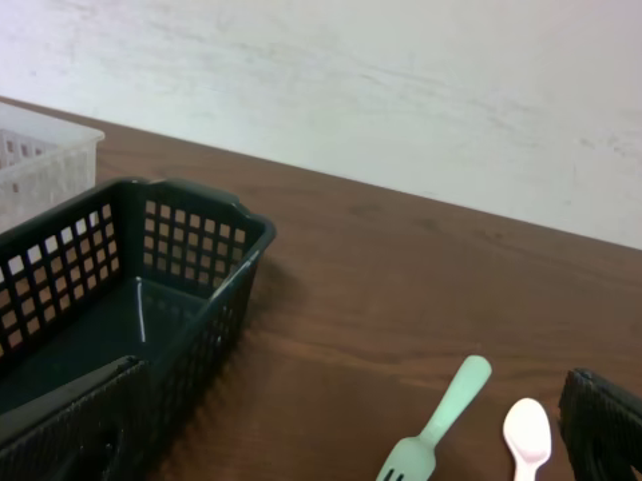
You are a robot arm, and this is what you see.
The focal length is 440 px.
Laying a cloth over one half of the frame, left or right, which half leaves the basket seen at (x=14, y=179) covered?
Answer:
Left.
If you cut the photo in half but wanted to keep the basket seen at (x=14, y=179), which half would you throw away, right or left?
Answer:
Right.
